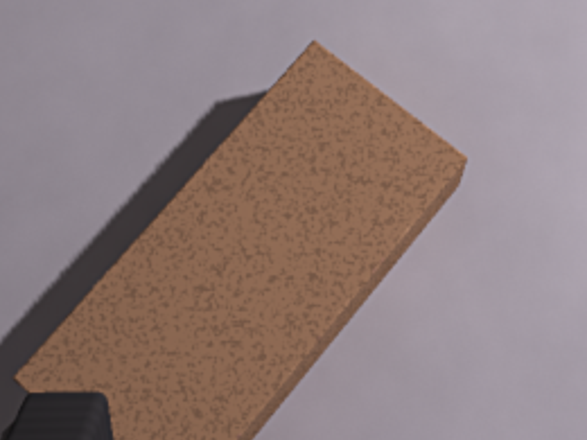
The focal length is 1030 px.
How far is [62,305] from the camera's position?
1.348 ft

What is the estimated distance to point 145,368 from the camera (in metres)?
0.358

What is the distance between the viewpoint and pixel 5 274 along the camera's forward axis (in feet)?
1.362

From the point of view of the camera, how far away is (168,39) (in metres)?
0.430

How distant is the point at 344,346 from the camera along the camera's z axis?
399 millimetres

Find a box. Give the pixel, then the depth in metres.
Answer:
[247,276], 0.362 metres

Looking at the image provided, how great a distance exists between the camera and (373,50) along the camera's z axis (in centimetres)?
42.1

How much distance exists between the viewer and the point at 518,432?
38.7 centimetres
